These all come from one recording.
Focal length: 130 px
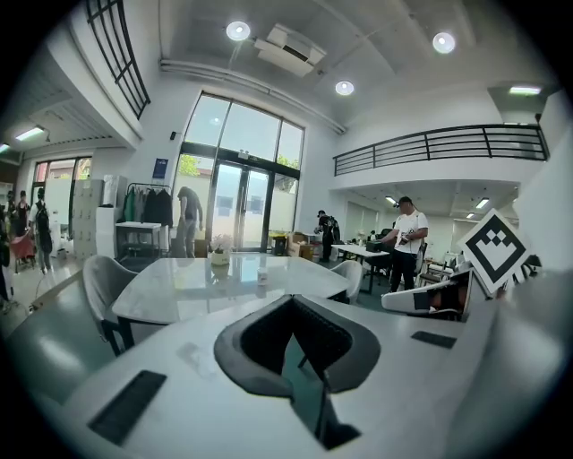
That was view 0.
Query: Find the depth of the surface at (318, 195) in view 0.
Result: approximately 445cm
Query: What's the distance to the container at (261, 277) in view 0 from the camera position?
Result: approximately 62cm
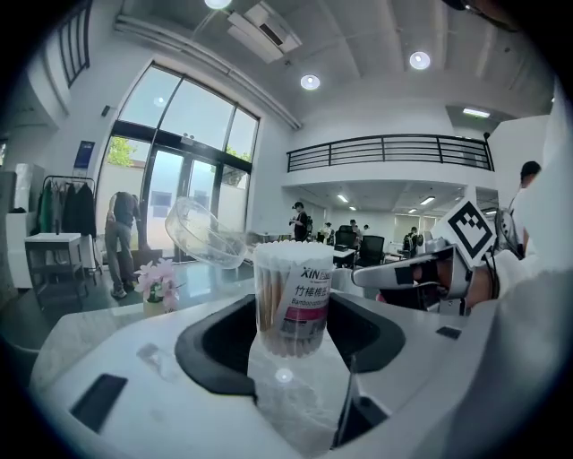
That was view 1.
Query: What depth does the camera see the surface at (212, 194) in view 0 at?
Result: approximately 304cm
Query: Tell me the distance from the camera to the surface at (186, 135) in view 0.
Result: approximately 247cm
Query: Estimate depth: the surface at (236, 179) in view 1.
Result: approximately 347cm
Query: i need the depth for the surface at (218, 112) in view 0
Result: approximately 275cm
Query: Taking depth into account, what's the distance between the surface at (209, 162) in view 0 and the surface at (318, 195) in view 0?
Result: approximately 341cm
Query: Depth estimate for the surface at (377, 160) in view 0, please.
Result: approximately 325cm
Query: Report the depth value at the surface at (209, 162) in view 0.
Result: approximately 291cm
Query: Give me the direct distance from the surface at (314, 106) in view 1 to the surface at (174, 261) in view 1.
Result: approximately 622cm
